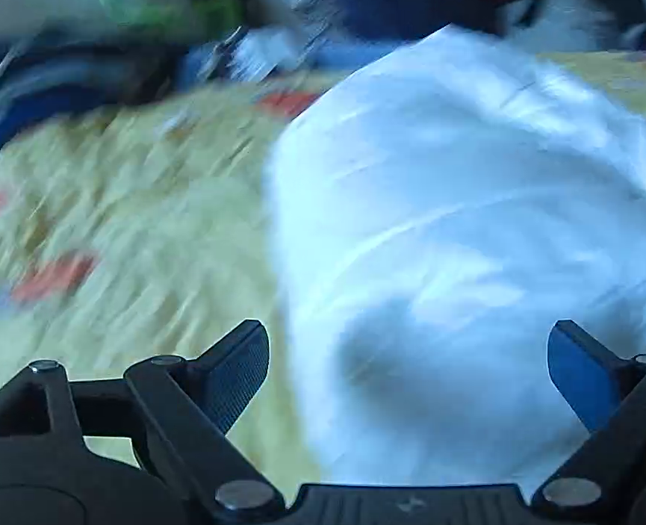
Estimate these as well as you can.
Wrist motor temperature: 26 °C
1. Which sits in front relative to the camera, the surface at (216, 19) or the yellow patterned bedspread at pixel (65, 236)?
yellow patterned bedspread at pixel (65, 236)
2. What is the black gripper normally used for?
Grasping and holding objects
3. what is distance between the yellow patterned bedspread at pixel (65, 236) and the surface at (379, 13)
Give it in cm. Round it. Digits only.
136
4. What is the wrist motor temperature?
The wrist motor temperature is 26 °C.
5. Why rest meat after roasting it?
Resting lets the juices settle so the meat stays moist when cut.
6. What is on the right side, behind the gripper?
It is a large, soft-looking white object, like a pillow or bundled fabric.
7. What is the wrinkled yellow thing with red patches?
A patterned bedspread or cloth
